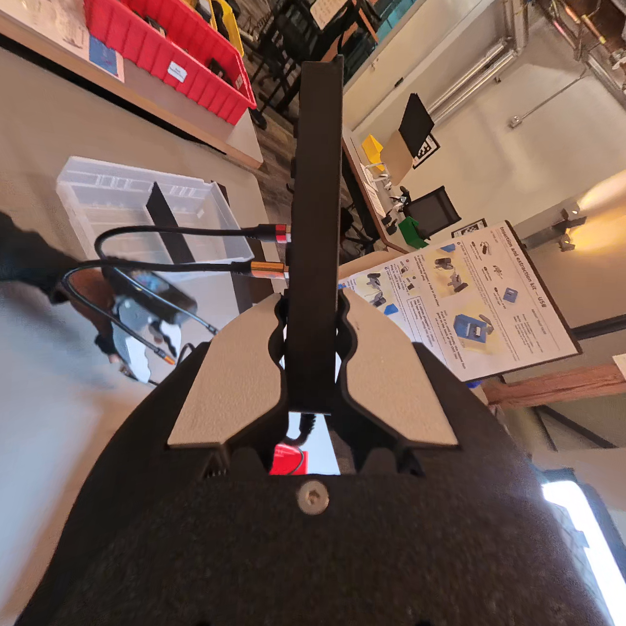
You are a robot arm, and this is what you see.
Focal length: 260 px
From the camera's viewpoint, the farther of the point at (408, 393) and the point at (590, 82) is the point at (590, 82).
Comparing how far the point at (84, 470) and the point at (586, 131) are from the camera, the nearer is the point at (84, 470).
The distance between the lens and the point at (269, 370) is 3.2 in.
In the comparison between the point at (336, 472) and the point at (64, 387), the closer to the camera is the point at (64, 387).
